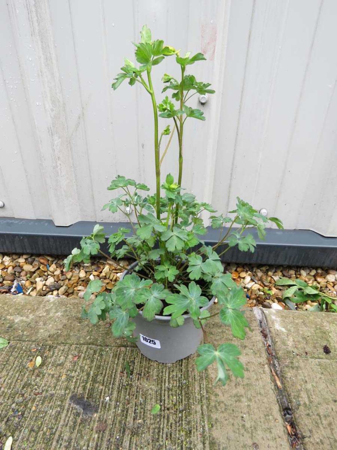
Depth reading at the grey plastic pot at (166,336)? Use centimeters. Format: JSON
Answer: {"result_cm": 89.7}
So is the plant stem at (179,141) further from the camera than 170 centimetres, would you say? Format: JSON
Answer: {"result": false}
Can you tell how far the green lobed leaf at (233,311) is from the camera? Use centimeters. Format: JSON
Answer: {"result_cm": 73.4}
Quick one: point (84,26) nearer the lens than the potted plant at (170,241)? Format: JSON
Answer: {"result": false}
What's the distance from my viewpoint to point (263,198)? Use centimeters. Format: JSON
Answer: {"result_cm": 129.6}
